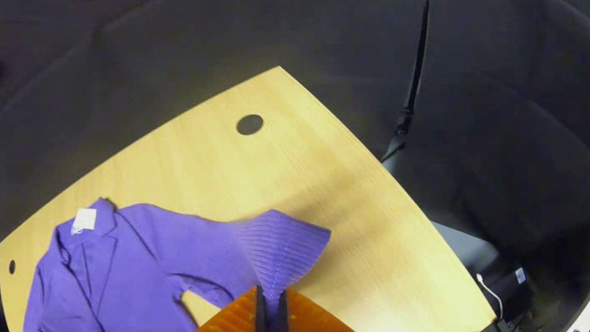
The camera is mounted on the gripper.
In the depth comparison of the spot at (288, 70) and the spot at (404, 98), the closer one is the spot at (288, 70).
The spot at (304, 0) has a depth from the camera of 40 cm.
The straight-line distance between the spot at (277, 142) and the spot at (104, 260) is 40 cm.
